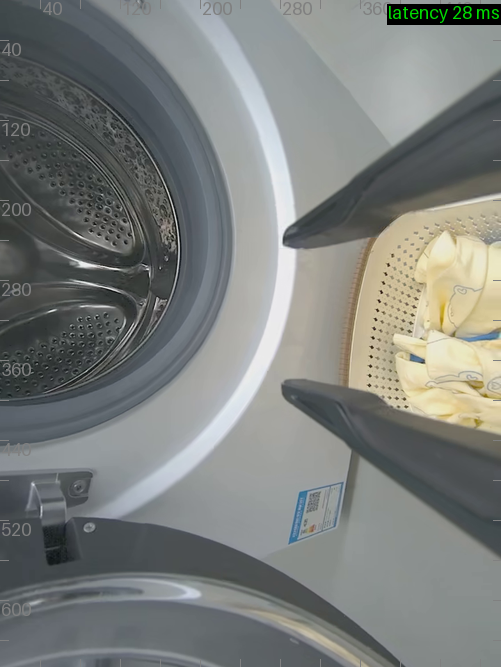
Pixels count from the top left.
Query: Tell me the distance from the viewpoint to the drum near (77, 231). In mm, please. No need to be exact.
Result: 535 mm
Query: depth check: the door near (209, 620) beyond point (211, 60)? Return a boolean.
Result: False
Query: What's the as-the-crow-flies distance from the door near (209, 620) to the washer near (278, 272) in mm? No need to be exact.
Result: 304 mm
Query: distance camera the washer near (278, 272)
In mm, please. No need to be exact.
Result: 378 mm
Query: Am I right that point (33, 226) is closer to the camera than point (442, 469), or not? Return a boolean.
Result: False
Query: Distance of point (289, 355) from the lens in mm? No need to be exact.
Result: 380 mm
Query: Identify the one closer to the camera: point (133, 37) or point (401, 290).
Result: Point (133, 37)
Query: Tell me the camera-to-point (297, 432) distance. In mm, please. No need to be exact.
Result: 404 mm
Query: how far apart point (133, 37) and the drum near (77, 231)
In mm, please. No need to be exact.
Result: 345 mm
